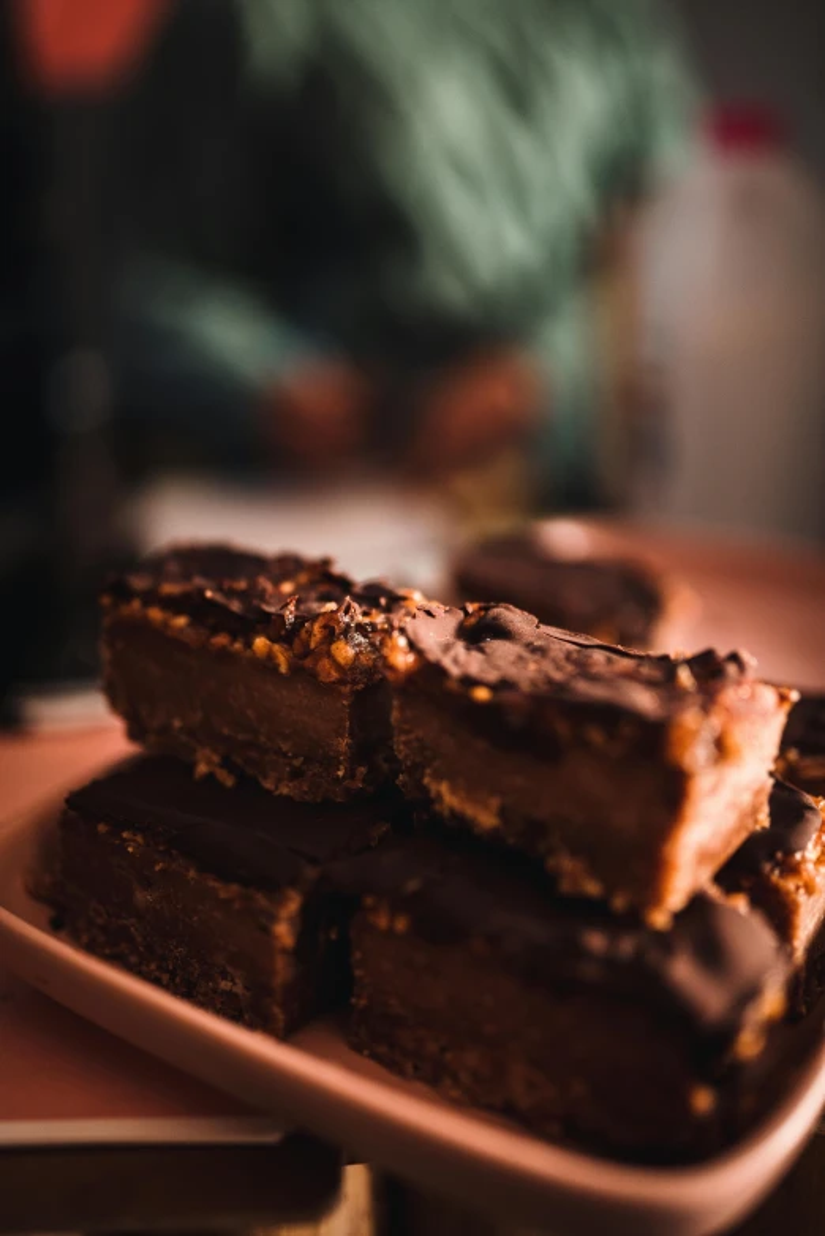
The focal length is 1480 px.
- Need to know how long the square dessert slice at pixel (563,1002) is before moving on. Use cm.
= 5.0
